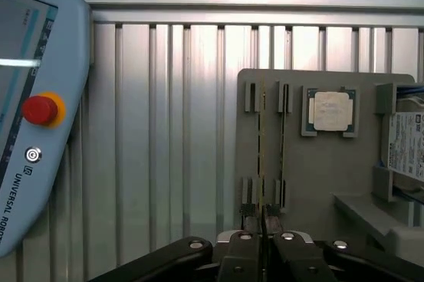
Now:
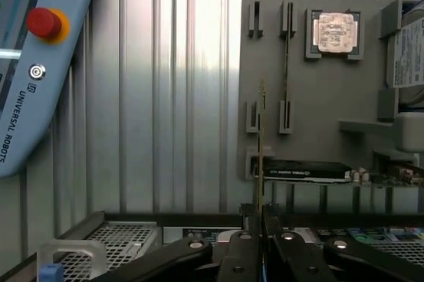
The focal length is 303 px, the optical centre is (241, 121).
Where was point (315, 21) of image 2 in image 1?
[311, 99]
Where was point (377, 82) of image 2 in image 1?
[372, 157]
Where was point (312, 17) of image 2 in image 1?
[308, 95]
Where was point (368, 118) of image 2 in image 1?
[363, 192]
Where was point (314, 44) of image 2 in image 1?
[310, 122]
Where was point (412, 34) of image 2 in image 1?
[406, 124]
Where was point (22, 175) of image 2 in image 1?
[18, 248]
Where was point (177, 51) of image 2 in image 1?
[173, 126]
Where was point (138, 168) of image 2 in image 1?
[135, 241]
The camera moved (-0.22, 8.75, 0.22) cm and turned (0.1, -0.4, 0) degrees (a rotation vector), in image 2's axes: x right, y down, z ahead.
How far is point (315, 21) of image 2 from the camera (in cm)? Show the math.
In image 1: (311, 99)
Lens distortion: small
With the camera's turn undone = (311, 99) rotated by (-0.1, 0.4, 0) degrees = (313, 99)
Disparity in y = 99 - 21 = 78 px
Pixels from centre = 99 - 121 = -22 px
Depth = (focal length · move down - pixels from centre · move ahead) / disparity = (303 · 8.75 - (-22) · 0.22) / 78 = (2651.25 - (-4.84)) / 78 = 2656.09 / 78 = 34.1 cm
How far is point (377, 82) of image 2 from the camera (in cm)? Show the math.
In image 1: (372, 157)
Lens distortion: small
With the camera's turn undone = (372, 157) rotated by (-0.1, 0.4, 0) degrees = (375, 158)
Disparity in y = 158 - 82 = 76 px
Pixels from centre = 158 - 121 = 37 px
Depth = (focal length · move down - pixels from centre · move ahead) / disparity = (303 · 8.75 - 37 · 0.22) / 76 = (2651.25 - 8.14) / 76 = 2643.11 / 76 = 34.8 cm
